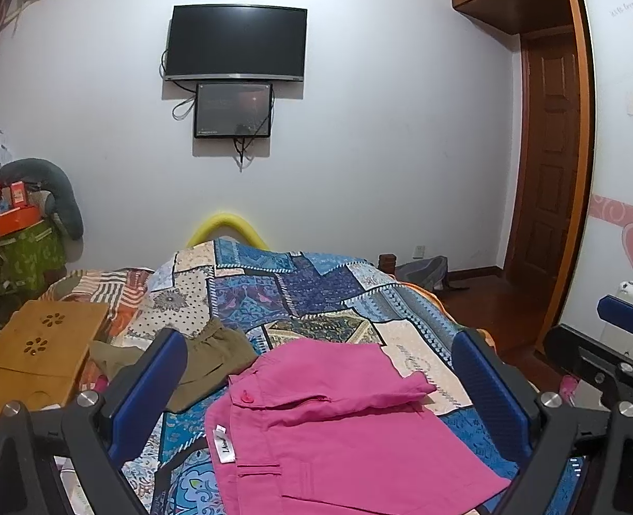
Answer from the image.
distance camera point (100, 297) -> 0.879 metres
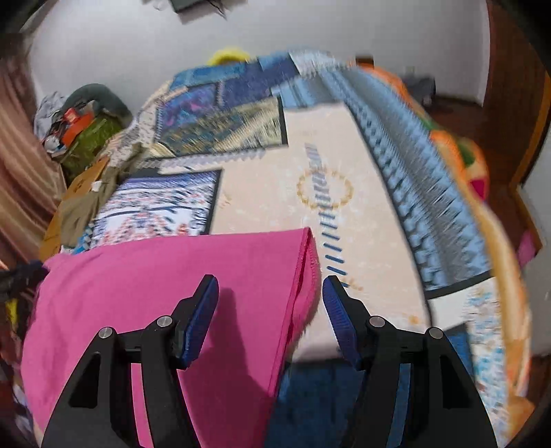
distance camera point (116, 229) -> 0.189 metres
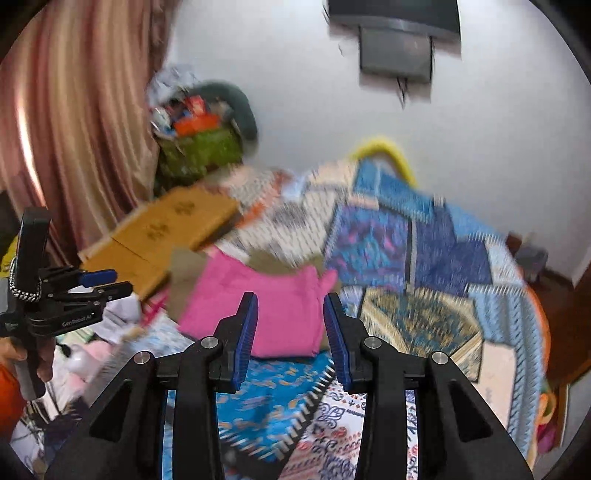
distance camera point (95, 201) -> 1.036 metres
